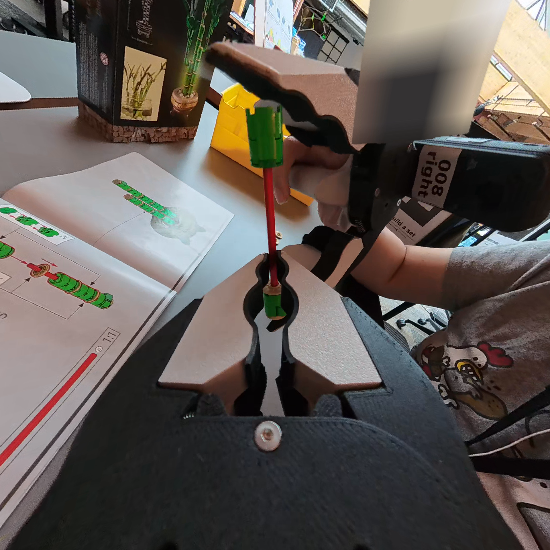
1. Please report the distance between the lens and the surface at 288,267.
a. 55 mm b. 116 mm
b
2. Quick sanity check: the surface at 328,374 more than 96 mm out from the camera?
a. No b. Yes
a
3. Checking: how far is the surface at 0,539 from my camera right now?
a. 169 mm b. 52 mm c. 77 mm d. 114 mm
d
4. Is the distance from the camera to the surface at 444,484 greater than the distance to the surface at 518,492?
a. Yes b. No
b
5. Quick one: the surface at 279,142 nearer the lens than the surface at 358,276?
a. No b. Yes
b
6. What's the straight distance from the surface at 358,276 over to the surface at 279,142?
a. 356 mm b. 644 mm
a
